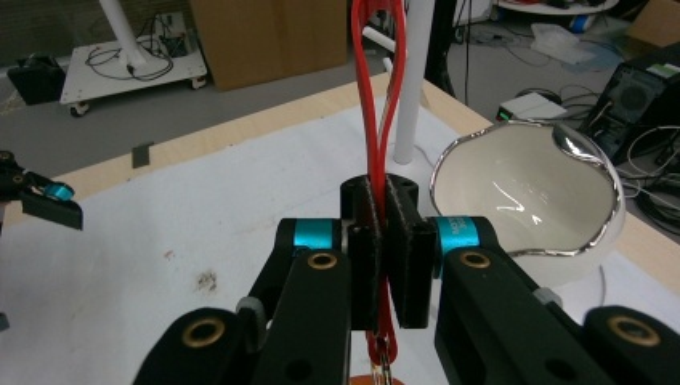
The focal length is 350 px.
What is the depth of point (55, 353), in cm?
26.8
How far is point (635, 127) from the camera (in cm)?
119.4
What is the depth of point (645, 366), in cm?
4.7
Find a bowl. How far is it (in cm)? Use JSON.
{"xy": [530, 217], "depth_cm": 29.9}
